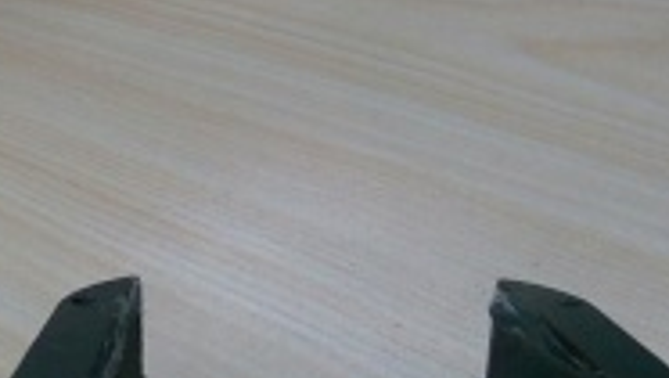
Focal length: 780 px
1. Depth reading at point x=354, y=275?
169 millimetres from the camera.
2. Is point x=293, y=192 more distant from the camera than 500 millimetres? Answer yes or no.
No
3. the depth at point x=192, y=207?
The depth is 186 millimetres.
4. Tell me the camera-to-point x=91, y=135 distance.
I'd say 208 millimetres.
